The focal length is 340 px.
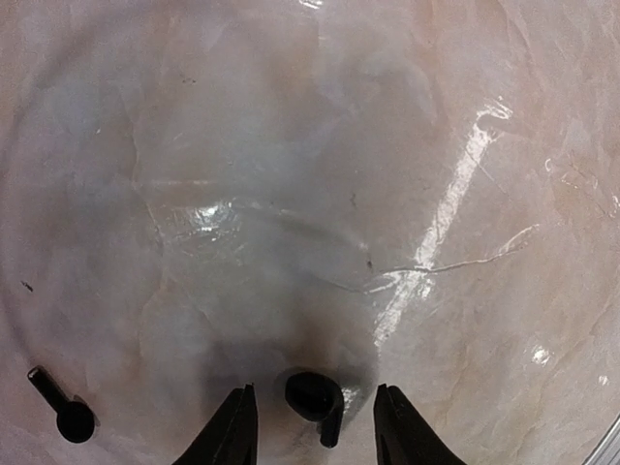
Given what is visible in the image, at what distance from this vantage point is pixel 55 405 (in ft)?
0.300

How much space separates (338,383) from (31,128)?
0.424 ft

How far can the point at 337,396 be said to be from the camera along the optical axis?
10.0 centimetres

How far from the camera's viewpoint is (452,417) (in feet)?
0.357

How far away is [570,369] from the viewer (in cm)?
11.2

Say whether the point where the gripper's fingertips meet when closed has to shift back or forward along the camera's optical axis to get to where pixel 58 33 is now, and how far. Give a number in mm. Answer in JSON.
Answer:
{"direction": "back", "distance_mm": 19}

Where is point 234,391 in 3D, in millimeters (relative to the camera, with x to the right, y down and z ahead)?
(-21, 43, 86)

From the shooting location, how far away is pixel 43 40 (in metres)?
0.075

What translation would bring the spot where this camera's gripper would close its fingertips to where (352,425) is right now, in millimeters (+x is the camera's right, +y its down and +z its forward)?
(13, 16, 11)

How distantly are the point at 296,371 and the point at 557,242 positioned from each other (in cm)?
10.0

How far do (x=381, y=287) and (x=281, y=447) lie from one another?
68 mm

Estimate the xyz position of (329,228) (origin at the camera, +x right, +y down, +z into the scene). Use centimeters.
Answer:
(0.5, -0.1, 9.3)

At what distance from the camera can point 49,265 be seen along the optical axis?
3.47 inches

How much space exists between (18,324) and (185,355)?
69 mm

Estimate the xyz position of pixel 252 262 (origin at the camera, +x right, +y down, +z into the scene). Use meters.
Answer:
(-0.016, 0.008, 0.093)

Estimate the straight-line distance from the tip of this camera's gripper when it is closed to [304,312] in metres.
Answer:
0.028

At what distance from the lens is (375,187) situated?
92 millimetres

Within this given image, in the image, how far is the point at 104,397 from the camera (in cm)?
9.7

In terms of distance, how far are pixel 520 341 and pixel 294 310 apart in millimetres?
84

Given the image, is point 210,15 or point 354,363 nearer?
point 210,15

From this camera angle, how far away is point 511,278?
0.101m

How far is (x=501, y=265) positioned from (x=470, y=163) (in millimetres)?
35

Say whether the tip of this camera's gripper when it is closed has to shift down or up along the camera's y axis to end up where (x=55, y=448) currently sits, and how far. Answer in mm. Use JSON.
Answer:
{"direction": "down", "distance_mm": 45}
